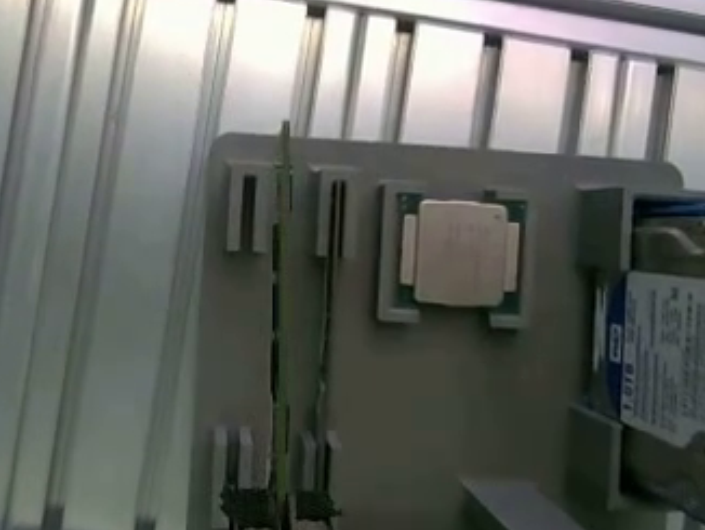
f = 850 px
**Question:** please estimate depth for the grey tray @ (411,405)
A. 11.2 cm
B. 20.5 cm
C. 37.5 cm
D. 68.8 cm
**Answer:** C

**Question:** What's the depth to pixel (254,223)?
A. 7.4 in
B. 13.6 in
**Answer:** B

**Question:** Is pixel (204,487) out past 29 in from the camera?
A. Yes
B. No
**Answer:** B

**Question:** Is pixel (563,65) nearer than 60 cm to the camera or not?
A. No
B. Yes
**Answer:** B

